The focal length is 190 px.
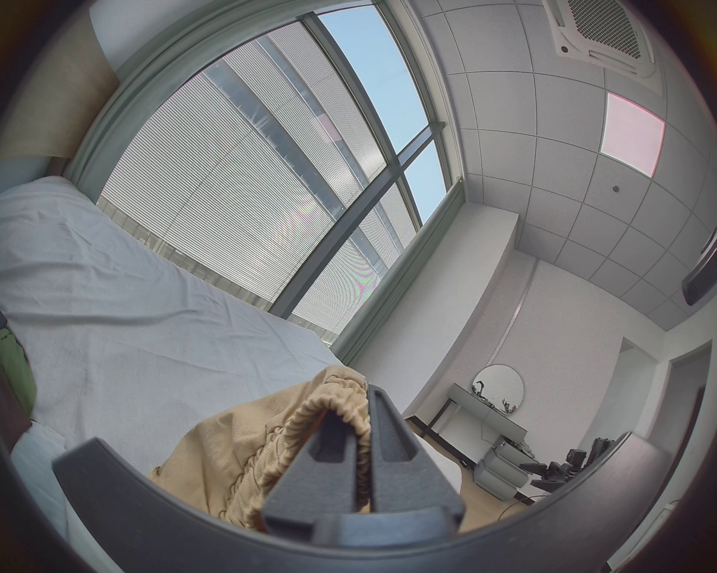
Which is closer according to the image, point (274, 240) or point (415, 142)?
point (274, 240)

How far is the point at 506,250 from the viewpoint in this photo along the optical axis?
2099 millimetres

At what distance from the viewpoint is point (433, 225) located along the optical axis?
2.112 meters

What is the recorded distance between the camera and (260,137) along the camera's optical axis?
88.0cm

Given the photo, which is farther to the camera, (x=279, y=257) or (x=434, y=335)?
(x=434, y=335)

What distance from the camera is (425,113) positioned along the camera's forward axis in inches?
64.02

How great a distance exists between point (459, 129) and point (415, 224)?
1228 mm

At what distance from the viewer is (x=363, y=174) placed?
1.506m

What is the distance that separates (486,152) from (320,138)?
1841mm

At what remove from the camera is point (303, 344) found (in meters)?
1.178

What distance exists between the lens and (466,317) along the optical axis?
1.825 metres

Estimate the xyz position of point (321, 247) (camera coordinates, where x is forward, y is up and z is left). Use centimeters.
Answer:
(148.1, 30.4, 28.8)

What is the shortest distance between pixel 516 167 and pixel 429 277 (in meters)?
1.638

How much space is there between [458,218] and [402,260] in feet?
4.051

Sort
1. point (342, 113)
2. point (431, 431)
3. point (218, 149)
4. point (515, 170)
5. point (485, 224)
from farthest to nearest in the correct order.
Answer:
1. point (485, 224)
2. point (431, 431)
3. point (515, 170)
4. point (342, 113)
5. point (218, 149)

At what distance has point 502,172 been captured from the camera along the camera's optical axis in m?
1.719

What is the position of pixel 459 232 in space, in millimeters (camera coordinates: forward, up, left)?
(2320, 713, -1328)

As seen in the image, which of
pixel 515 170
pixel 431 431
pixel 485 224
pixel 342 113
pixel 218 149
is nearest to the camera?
pixel 218 149

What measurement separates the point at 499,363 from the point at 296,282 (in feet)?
8.387

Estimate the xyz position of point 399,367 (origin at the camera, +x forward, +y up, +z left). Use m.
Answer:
(1.884, -0.828, -0.418)

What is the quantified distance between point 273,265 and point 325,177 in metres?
0.745

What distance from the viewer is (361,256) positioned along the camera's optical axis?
1761mm

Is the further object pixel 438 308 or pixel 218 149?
pixel 438 308
